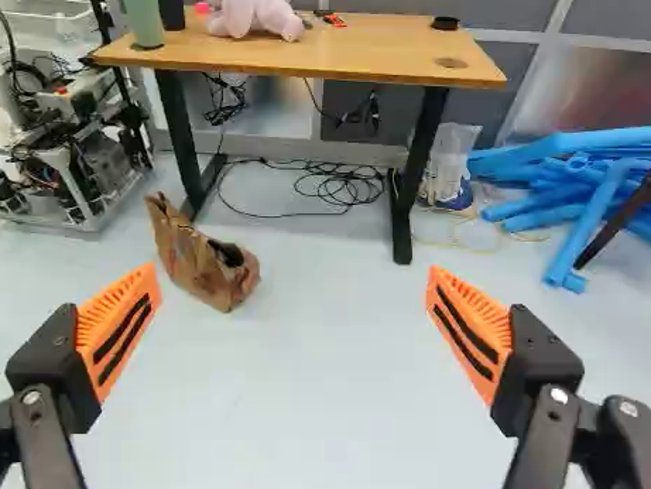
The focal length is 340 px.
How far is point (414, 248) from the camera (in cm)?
132.2
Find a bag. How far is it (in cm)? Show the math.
Pixel: (202, 256)
Edge pixels: (151, 227), (250, 293)
Span in the image = √((250 − 151)² + (293 − 227)²) = 119 px
True span ≈ 37.5 cm
Distance from the camera = focal length × true span / span in the image = 340 × 37.5 / 119 = 107.1 cm
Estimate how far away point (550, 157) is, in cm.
130.5
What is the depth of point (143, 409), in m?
0.887
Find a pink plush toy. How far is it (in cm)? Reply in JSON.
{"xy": [249, 2], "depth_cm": 92.4}
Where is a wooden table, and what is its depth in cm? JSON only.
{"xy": [372, 50], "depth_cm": 93.5}
